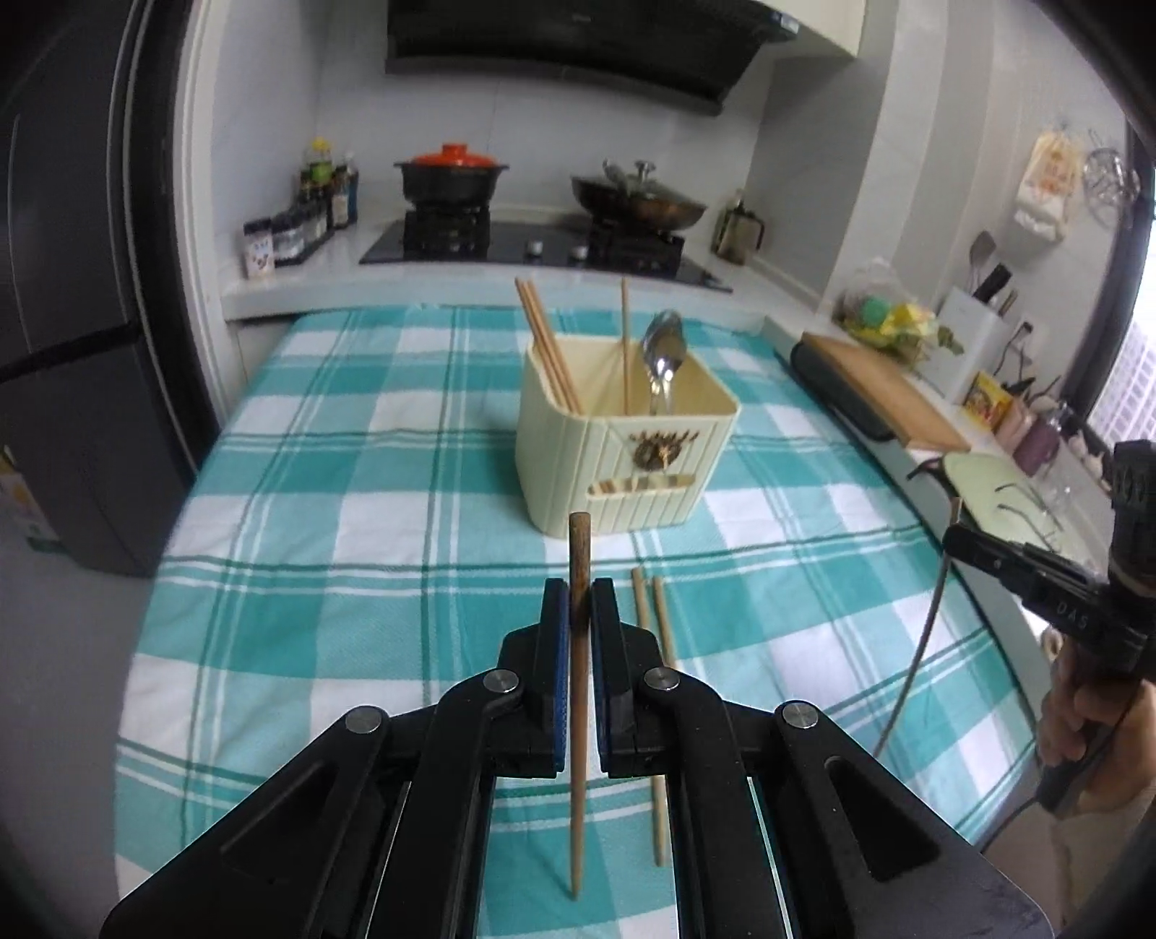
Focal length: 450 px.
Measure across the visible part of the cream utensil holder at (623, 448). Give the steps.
Actual size ≈ 17.9 cm
Edge pixels: (613, 533), (636, 342)
Size in the image = √((636 − 613)² + (533 − 342)²) = 192 px
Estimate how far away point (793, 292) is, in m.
0.972
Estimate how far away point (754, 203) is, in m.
1.067
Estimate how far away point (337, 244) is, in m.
0.774
